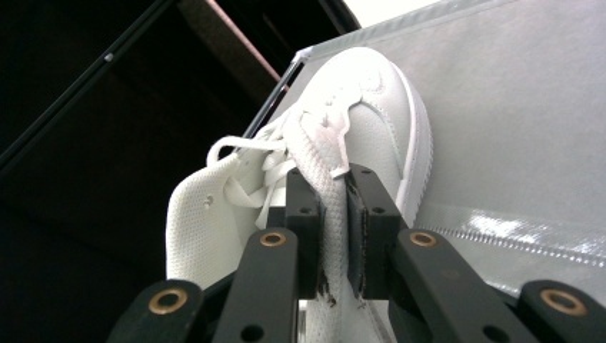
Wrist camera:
Between the spot at (116, 16) and the spot at (463, 212), the greater distance from the camera belongs to the spot at (116, 16).
Between the spot at (183, 82) and the spot at (405, 43), the greater distance from the camera belongs to the spot at (183, 82).
Along the camera's viewing axis, the spot at (183, 135) is 1222 millimeters out.
